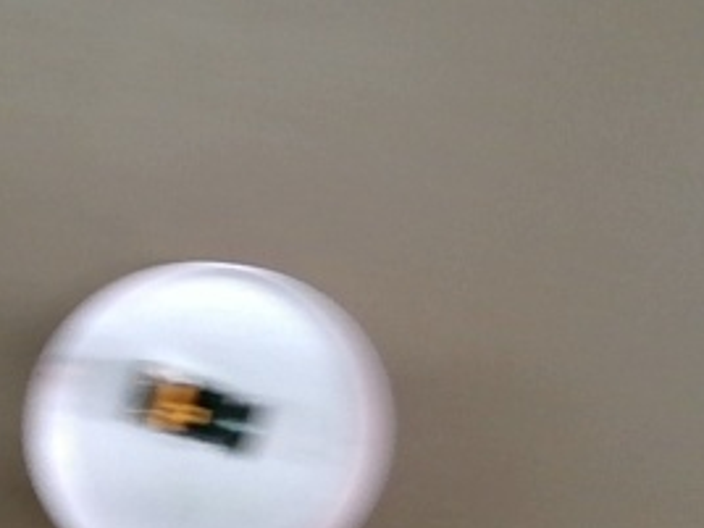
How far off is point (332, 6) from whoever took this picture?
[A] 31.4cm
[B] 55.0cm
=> B
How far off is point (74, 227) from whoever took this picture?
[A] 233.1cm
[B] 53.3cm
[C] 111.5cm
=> B
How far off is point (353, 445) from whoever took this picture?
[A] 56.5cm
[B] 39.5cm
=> A
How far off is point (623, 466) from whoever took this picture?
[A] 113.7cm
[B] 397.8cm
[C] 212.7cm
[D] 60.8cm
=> D
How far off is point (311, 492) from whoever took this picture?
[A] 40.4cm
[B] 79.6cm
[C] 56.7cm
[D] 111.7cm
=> C
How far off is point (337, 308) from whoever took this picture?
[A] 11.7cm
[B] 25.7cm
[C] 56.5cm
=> C
